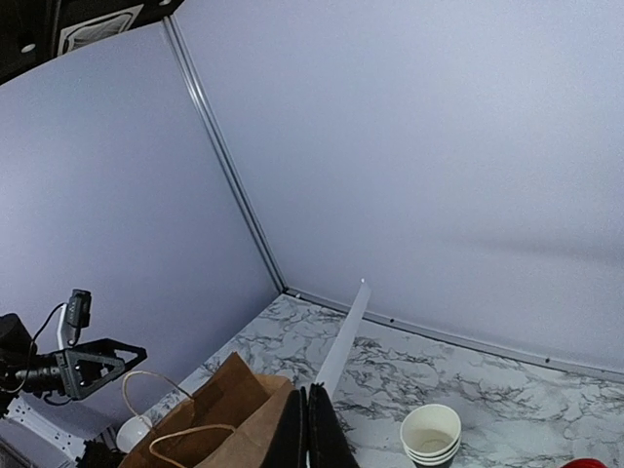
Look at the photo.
camera range to point (277, 168)	84.6 cm
point (447, 192) depth	55.3 cm
distance camera to point (509, 434)	44.6 cm
depth at point (550, 292)	48.6 cm
depth of point (138, 355)	44.7 cm
deeper of point (268, 136) and point (261, 331)	point (261, 331)
Euclidean distance point (509, 434) to point (277, 168)	78.9 cm
point (138, 355) / point (261, 331) distance	54.9 cm
